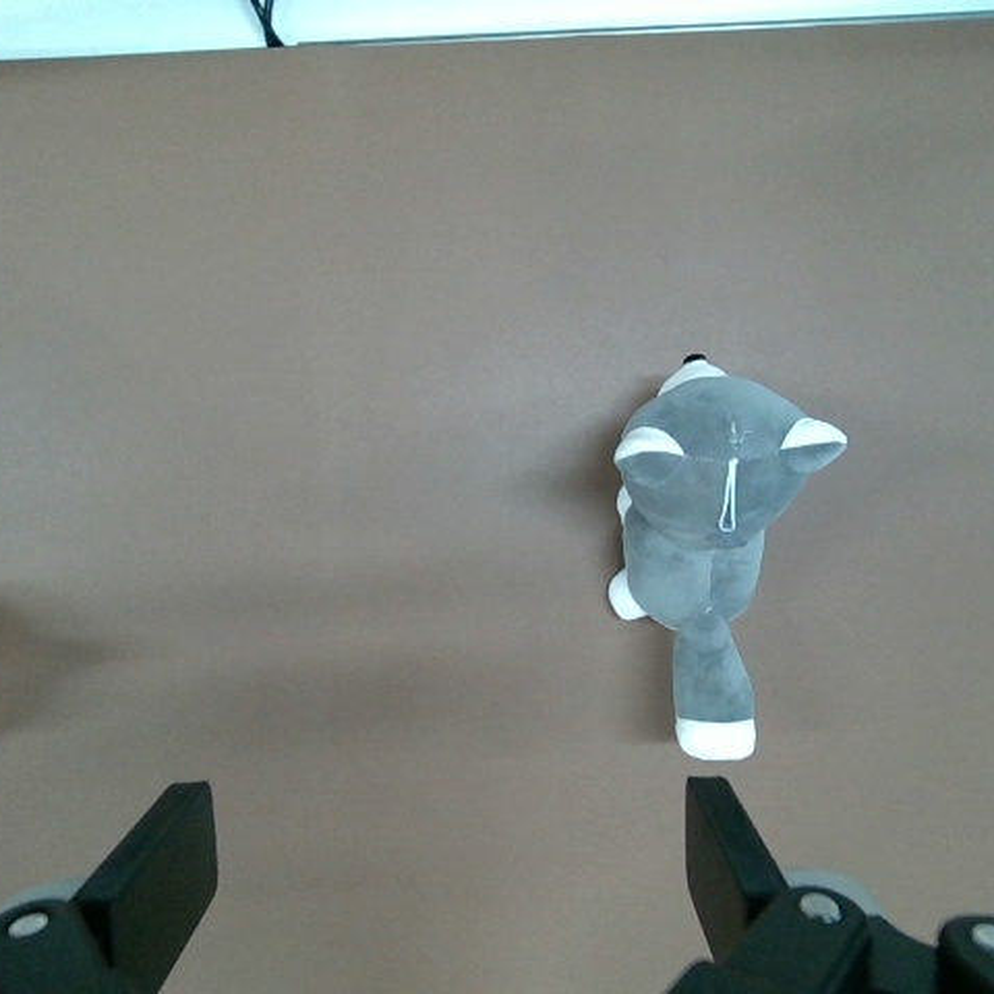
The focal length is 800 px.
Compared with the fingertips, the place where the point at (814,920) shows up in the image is lower.
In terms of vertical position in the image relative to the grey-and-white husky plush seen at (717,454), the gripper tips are further down.
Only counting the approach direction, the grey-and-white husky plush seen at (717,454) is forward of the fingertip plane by 32.4 centimeters.
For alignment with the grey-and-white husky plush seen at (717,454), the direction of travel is right.
